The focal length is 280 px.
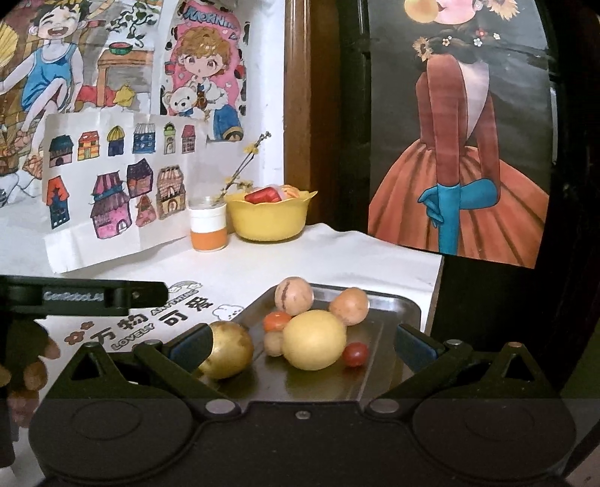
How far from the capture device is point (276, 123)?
70.8 centimetres

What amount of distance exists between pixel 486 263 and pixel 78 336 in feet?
3.31

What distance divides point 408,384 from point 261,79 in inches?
32.12

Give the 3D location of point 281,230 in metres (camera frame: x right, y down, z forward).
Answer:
(-0.045, -0.059, 0.597)

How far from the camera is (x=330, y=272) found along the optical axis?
0.48 metres

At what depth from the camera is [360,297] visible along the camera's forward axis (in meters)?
0.31

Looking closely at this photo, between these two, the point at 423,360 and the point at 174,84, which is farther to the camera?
the point at 174,84

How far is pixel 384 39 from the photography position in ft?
2.17

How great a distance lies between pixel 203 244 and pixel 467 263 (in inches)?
30.39

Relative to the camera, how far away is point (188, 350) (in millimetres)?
102

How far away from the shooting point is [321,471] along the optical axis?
0.04m

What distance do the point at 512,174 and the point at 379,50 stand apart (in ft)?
1.85

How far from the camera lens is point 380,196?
0.86 meters

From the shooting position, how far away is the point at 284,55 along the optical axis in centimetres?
62.1

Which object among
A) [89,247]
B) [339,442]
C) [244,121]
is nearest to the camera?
[339,442]

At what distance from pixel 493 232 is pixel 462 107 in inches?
15.51

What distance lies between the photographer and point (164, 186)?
496mm

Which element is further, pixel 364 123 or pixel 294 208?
pixel 364 123

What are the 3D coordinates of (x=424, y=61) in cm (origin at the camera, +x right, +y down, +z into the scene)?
(37.2, -60.0, 63.9)

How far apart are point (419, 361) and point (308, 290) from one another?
9.92 inches

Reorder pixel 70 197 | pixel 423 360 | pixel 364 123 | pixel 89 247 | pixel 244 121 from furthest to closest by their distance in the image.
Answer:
1. pixel 364 123
2. pixel 244 121
3. pixel 89 247
4. pixel 70 197
5. pixel 423 360

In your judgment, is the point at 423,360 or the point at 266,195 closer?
the point at 423,360

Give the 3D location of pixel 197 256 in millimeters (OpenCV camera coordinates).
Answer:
(-214, -4, 542)
